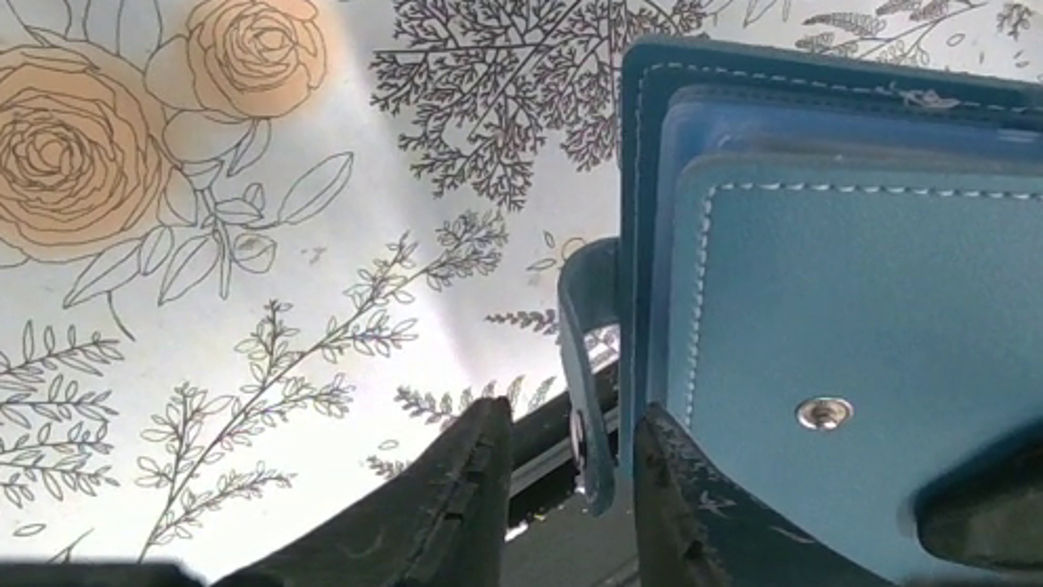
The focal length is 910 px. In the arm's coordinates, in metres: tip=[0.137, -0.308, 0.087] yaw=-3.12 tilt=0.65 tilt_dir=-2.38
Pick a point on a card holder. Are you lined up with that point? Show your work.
Card holder: pixel (888, 306)
Where the gripper would land if lowered straight down: (408, 258)
Offset right in the image ≈ 0.034 m
Offset up in the image ≈ 0.026 m, after correcting for the viewing angle (in raw pixels, the point is below the landing spot)
Image right, in the arm's axes = (cos(yaw), sin(yaw)) = (cos(-3.12), sin(-3.12)) = (-1.000, -0.022)
Image up, in the arm's axes = (-sin(yaw), cos(yaw)) = (0.022, -1.000)
Move = offset right * image right + offset up * image up = 0.034 * (-1.000, -0.022) + 0.026 * (0.022, -1.000) = (-0.033, -0.027) m
New position = tip + move = (0.137, -0.308) + (-0.033, -0.027) = (0.104, -0.335) m
Length of the move = sqrt((-0.033)^2 + (-0.027)^2) = 0.043 m
Lined up (within 0.02 m)? 0.043 >= 0.02, so no
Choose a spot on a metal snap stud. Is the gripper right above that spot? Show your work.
Metal snap stud: pixel (827, 411)
Where the gripper would land if lowered straight down: (408, 258)
Offset right in the image ≈ 0.033 m
Offset up in the image ≈ 0.004 m
Image right, in the arm's axes = (cos(yaw), sin(yaw)) = (cos(-3.12), sin(-3.12)) = (-1.000, -0.022)
Image up, in the arm's axes = (-sin(yaw), cos(yaw)) = (0.022, -1.000)
Move = offset right * image right + offset up * image up = 0.033 * (-1.000, -0.022) + 0.004 * (0.022, -1.000) = (-0.033, -0.005) m
New position = tip + move = (0.137, -0.308) + (-0.033, -0.005) = (0.104, -0.313) m
Length of the move = sqrt((-0.033)^2 + (-0.005)^2) = 0.033 m
Lined up (within 0.02 m)? 0.033 >= 0.02, so no
